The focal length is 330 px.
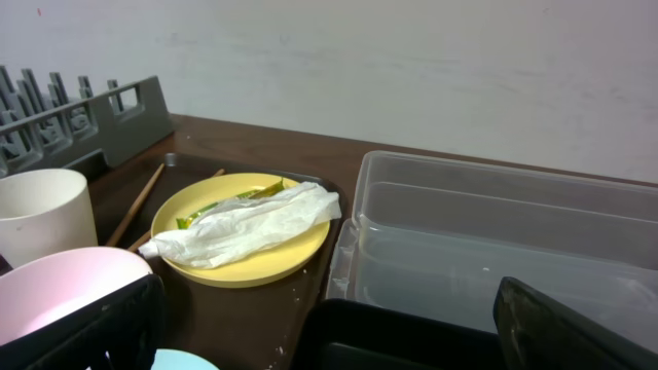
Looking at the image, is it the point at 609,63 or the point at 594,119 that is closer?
the point at 609,63

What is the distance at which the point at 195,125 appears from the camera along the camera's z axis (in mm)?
626

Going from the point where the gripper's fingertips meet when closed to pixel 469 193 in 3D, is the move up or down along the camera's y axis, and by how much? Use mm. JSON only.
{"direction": "up", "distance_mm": 24}

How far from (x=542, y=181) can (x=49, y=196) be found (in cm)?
45.2

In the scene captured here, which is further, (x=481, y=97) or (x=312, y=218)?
(x=481, y=97)

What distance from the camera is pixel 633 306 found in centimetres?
30.9

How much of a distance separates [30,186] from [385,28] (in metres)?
0.492

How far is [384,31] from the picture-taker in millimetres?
528

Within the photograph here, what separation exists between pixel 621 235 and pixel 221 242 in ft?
1.303

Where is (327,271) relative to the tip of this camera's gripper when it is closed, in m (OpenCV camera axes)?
(0.002, 0.051, 0.229)

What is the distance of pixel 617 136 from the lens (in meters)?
0.531

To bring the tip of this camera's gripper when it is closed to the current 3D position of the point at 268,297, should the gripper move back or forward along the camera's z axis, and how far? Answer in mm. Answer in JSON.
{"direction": "forward", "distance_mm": 198}

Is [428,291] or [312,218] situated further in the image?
[312,218]

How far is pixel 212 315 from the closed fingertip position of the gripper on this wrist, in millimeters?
214

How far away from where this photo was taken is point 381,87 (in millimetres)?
570

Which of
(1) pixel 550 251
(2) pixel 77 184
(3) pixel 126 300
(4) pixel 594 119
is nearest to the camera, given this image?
(3) pixel 126 300

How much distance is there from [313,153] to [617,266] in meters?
0.412

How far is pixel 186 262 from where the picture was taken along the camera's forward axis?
0.976 feet

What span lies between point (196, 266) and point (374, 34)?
1.429 ft

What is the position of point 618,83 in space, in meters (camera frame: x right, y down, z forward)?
(0.440, -0.150, 0.497)

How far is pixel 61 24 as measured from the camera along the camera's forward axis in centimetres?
63.1

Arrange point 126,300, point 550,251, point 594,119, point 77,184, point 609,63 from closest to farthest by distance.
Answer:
point 126,300
point 77,184
point 550,251
point 609,63
point 594,119

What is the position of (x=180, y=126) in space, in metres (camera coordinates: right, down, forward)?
(-0.270, -0.105, 0.616)

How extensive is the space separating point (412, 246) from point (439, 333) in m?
0.134

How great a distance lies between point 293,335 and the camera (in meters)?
0.263

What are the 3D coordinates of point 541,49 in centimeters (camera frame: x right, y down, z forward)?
(32.3, -20.1, 49.6)

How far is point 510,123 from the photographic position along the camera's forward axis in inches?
21.84
